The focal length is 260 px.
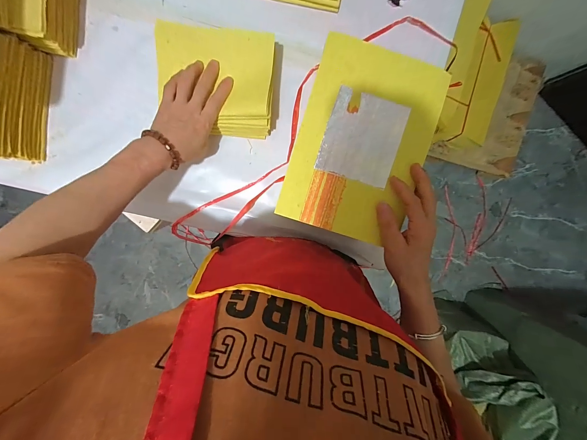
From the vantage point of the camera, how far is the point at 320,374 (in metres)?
0.170

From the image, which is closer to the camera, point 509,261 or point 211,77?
point 211,77

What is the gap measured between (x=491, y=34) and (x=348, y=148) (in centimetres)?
127.2

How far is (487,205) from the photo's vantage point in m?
1.407

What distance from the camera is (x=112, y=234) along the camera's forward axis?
1.329m

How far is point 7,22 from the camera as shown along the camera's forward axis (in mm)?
339

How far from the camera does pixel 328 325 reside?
7.94 inches

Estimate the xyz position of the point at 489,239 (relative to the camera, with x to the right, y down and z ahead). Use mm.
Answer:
(1123, 110, 1501)

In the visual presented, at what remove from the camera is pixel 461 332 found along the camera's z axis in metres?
1.147

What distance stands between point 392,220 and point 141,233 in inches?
54.62

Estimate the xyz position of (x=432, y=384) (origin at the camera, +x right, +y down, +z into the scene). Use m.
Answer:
(0.106, 0.125, 0.200)

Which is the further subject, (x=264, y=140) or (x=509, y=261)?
(x=509, y=261)

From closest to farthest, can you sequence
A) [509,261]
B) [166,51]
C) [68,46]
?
[166,51] < [68,46] < [509,261]

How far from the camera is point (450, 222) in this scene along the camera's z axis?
4.654ft

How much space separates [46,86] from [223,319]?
49.7 cm

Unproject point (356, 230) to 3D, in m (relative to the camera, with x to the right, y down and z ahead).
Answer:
(0.079, 0.013, 0.330)

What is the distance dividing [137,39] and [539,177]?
183.7 centimetres

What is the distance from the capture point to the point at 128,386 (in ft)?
0.474

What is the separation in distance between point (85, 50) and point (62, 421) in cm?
51.5

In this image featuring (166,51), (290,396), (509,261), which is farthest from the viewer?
(509,261)

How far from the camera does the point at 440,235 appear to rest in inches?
57.30

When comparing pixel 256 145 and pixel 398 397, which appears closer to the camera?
pixel 398 397

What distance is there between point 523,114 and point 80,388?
175.6cm
